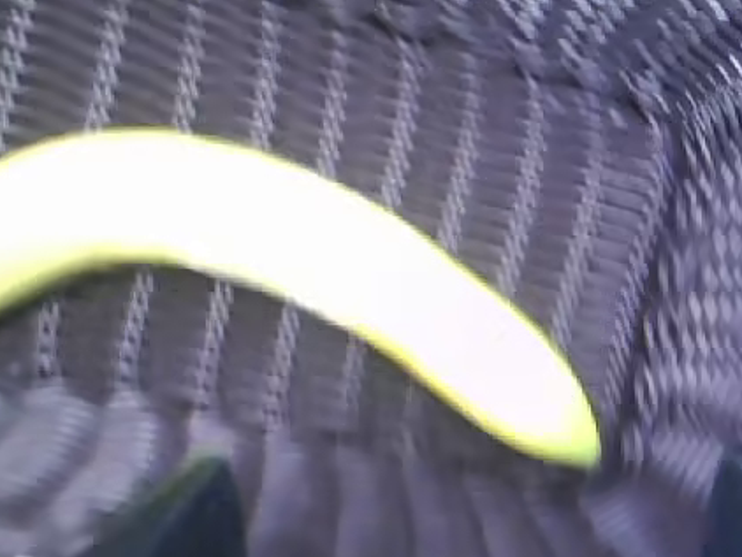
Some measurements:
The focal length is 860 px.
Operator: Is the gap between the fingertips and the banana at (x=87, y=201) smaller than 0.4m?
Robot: yes
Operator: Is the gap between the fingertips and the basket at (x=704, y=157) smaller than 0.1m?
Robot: no
